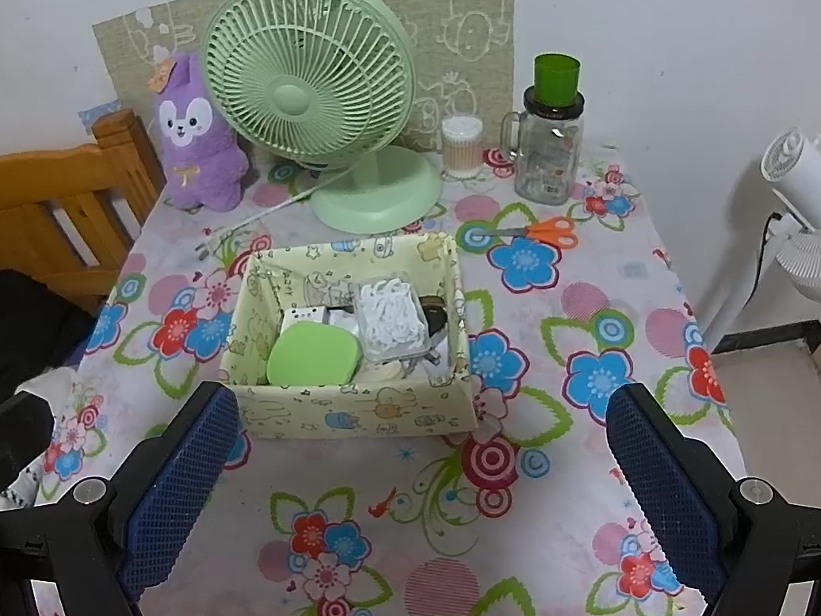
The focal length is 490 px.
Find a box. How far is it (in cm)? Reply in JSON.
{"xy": [316, 274], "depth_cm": 46.0}
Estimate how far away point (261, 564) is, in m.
0.330
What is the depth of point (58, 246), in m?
0.803
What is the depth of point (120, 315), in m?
0.529
